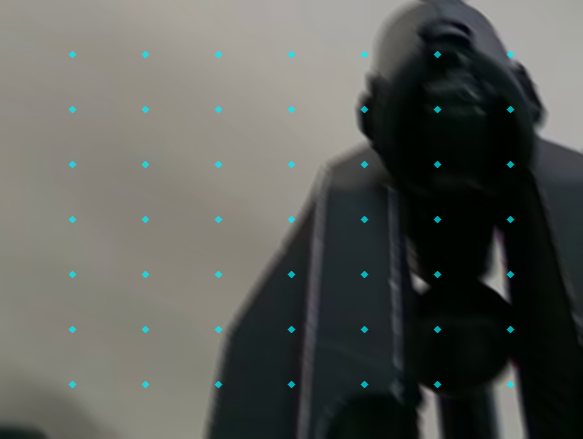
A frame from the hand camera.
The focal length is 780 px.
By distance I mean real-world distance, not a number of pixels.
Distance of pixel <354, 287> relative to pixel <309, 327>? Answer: 0.2 inches.
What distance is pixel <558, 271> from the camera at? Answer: 2.7 inches.
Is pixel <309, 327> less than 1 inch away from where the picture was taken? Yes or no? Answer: No.
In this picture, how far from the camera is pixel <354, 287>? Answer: 2.7 inches.
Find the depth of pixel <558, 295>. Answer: 2.7 inches.
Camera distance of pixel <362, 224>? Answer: 3.0 inches.
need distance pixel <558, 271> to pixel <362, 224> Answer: 0.7 inches.
